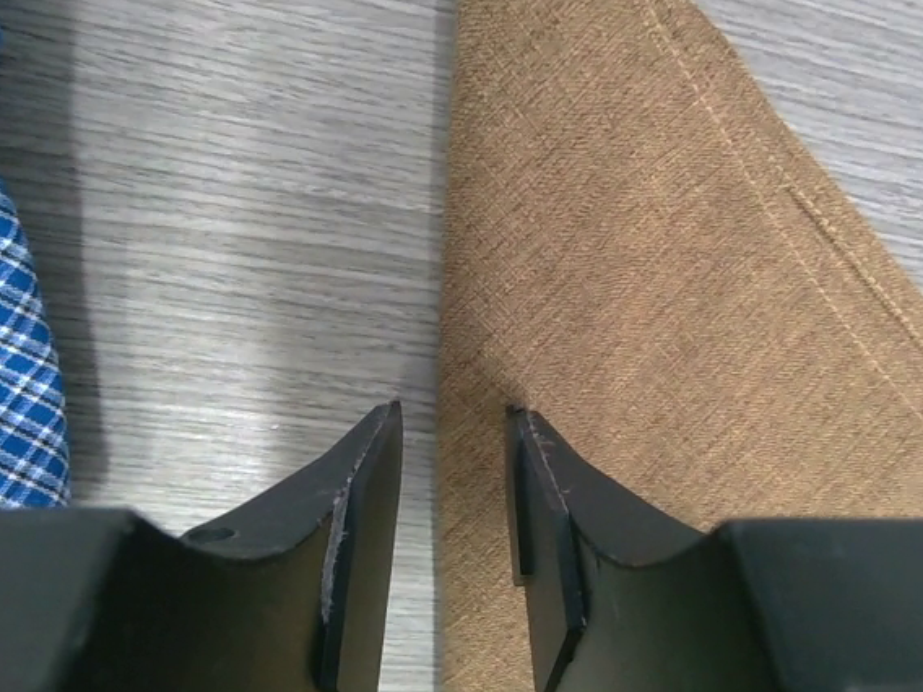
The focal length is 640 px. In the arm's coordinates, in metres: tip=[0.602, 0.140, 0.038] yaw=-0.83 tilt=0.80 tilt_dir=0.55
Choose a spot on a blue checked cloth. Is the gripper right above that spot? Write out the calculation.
Blue checked cloth: at (4, 395)
Where the gripper would land: (448, 415)
Error right in the picture ≈ -0.090 m
Error up in the picture ≈ 0.011 m
Picture right, in the arm's axes = (cos(yaw), sin(yaw)) = (cos(-0.83), sin(-0.83)) = (0.675, -0.738)
Picture up, in the arm's axes = (-sin(yaw), cos(yaw)) = (0.738, 0.675)
Move = error right × picture right + error up × picture up = -0.090 × (0.675, -0.738) + 0.011 × (0.738, 0.675) = (-0.053, 0.074) m
Goal = tip + move = (0.602, 0.140) + (-0.053, 0.074) = (0.549, 0.214) m
Distance to move = √((-0.053)² + 0.074²) = 0.091 m
Lined up (within 0.02 m)? 0.091 ≥ 0.02, so no
